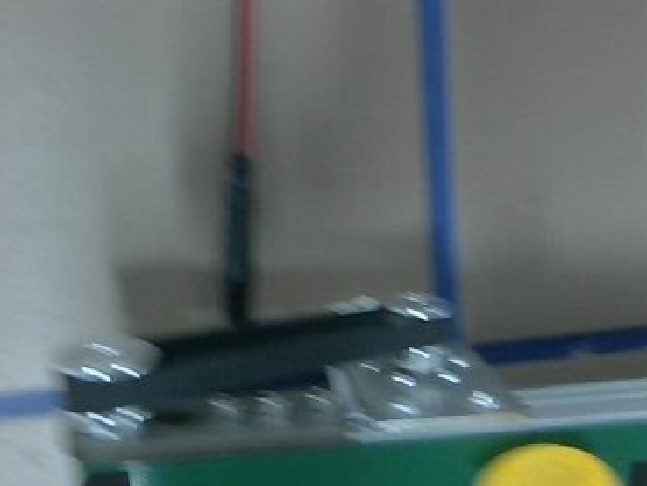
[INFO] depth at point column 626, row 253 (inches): 12.5
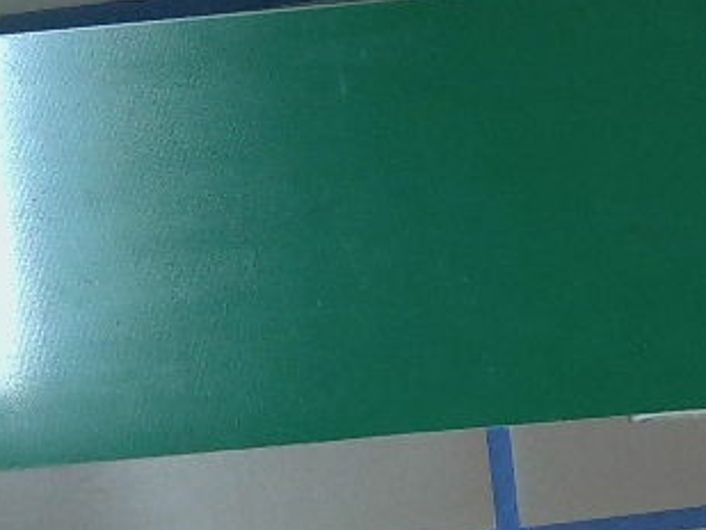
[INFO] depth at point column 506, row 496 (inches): 17.7
